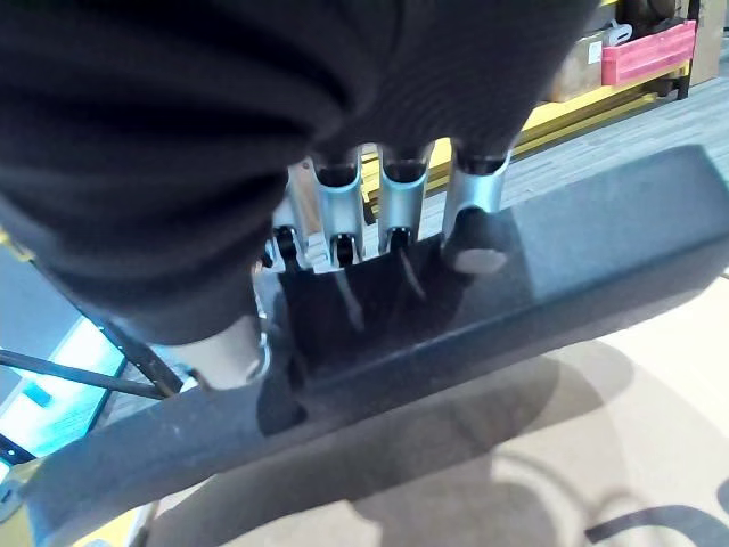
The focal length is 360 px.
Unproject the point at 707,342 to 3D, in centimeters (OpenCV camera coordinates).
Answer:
(22.5, 3.3, 22.1)

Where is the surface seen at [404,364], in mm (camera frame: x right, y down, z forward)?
(19, 25, 118)

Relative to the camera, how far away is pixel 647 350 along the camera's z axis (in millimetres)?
231

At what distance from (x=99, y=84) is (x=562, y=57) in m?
0.08

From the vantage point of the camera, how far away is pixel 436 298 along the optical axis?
11.8 centimetres

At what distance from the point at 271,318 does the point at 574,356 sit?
0.723ft

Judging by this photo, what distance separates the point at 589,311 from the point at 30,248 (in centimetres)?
14.5

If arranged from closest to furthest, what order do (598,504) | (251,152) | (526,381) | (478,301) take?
(251,152) < (478,301) < (598,504) < (526,381)

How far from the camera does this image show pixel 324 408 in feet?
0.41

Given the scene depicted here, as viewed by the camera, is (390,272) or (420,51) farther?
(390,272)

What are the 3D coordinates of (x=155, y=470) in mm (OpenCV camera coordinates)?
(-79, 74, 147)

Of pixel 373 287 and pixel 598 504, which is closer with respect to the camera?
pixel 373 287

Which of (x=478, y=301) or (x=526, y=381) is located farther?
(x=526, y=381)

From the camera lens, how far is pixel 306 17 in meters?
0.05

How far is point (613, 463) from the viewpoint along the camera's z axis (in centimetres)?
18.7

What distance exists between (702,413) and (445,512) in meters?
0.15

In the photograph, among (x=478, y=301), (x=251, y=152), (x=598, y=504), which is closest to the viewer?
(x=251, y=152)

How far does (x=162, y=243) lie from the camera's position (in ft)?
0.21

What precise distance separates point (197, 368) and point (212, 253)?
1.65 inches

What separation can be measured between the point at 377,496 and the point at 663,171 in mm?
206

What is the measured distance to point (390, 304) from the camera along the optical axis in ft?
0.39

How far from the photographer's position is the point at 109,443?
6.15 inches

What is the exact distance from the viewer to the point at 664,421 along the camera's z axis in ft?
0.64
